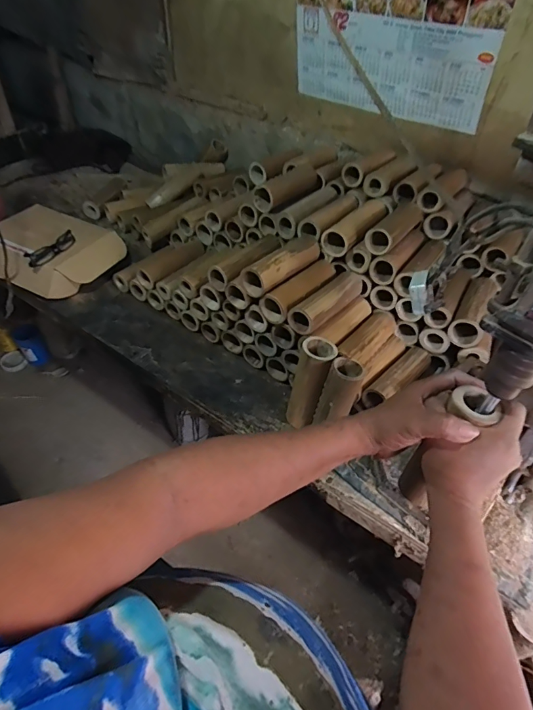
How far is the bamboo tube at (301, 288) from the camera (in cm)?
77.3
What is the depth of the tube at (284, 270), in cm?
76.4
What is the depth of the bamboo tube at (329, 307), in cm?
74.8
